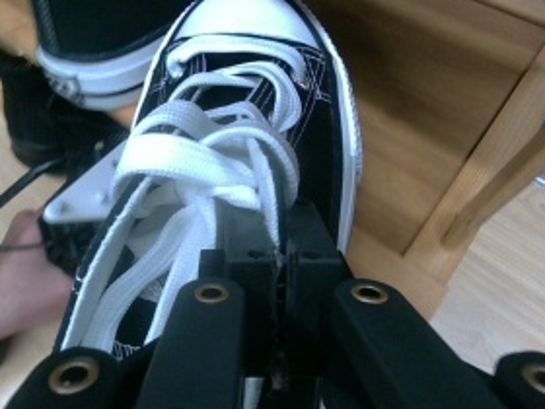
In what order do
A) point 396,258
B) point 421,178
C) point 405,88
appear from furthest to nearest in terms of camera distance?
point 405,88, point 421,178, point 396,258

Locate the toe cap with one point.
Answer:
[250,12]

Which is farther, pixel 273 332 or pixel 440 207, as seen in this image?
pixel 440 207

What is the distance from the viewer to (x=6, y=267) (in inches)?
11.52

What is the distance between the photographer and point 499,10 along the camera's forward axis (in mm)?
280

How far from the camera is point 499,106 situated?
0.241 meters

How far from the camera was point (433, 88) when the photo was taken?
0.245m

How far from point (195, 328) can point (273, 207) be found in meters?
0.043

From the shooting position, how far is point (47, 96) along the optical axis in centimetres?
34.1

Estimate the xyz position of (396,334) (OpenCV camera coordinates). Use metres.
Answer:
(0.018, 0.019, 0.065)

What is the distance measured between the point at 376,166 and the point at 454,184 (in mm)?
36

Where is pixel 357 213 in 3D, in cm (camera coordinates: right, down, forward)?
(3.9, 0.4, 20.3)

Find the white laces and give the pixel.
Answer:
(201, 184)

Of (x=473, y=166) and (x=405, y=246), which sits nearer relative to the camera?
(x=405, y=246)

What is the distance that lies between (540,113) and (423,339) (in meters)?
0.218

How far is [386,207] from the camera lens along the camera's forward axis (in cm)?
20.6

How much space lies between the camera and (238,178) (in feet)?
0.352

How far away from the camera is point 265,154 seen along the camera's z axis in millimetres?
106

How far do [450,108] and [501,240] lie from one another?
0.746 ft
